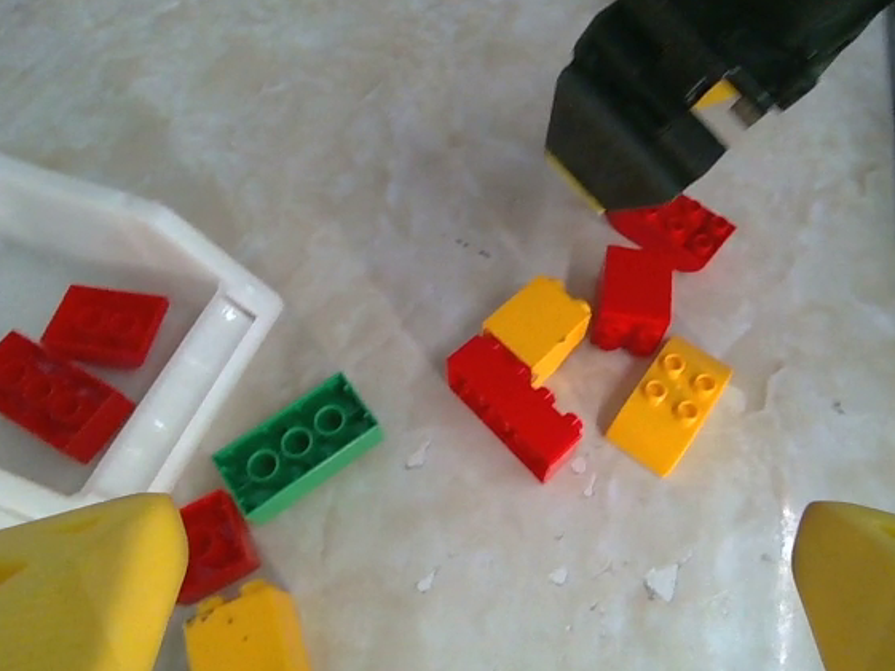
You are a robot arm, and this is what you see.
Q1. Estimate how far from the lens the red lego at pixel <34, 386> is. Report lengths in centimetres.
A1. 27.1 centimetres

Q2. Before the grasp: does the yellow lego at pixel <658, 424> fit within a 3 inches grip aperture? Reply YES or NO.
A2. YES

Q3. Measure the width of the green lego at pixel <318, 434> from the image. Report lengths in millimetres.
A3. 34 millimetres

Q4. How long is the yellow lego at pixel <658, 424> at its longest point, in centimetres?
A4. 5.8 centimetres

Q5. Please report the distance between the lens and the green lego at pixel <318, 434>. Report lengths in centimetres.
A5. 26.8 centimetres

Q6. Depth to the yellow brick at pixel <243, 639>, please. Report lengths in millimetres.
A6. 218 millimetres

